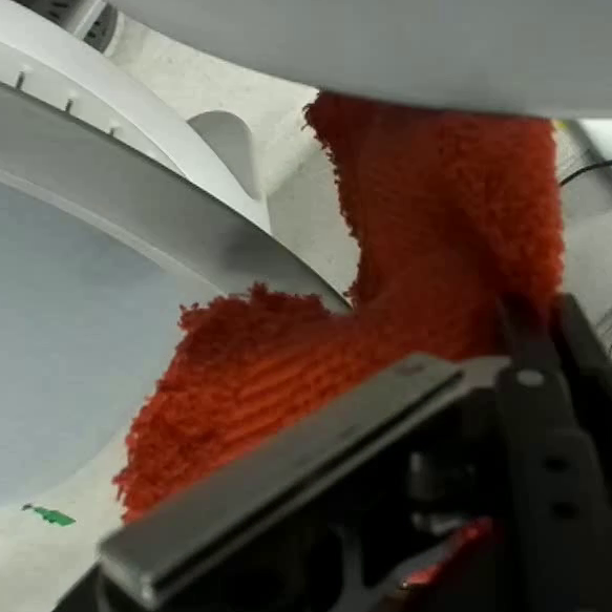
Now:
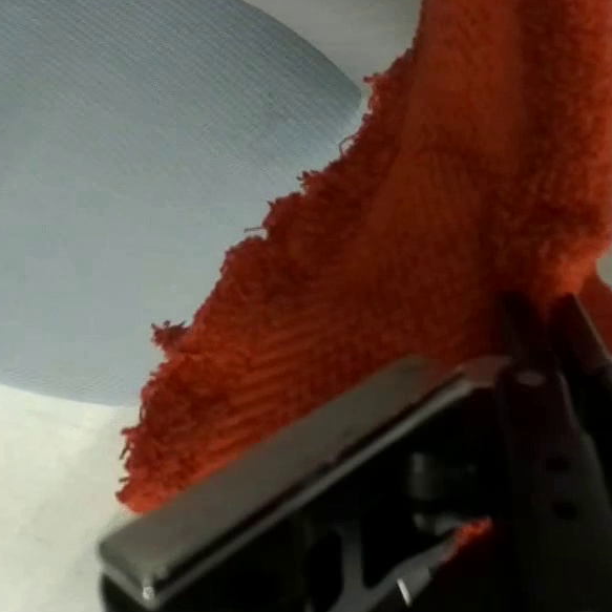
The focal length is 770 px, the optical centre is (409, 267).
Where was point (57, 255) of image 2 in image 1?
out of view
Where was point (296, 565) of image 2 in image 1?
on the gripper
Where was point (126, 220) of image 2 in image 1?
out of view
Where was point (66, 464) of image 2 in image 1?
out of view
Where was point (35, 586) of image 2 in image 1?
out of view
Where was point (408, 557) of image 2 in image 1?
on the gripper
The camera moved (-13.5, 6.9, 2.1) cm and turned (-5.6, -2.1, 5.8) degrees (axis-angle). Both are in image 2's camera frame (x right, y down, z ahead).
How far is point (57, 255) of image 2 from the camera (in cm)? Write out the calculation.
In image 1: out of view, so can't triangulate
Depth by eye ≈ 72.2 cm
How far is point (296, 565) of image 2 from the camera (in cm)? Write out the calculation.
In image 1: it moves with the camera, so can't triangulate
Depth by eye ≈ 8.8 cm
